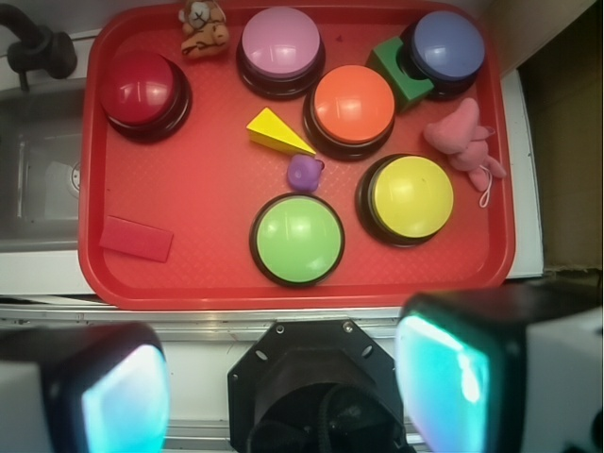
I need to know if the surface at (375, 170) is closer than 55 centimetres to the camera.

yes

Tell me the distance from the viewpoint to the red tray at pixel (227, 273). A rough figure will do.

approximately 29 centimetres

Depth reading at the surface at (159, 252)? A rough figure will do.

approximately 29 centimetres

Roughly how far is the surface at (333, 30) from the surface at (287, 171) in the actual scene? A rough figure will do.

approximately 16 centimetres

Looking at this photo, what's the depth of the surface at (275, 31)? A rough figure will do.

approximately 27 centimetres

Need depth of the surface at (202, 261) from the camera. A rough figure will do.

approximately 29 centimetres

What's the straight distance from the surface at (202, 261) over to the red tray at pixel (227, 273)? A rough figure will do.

approximately 3 centimetres

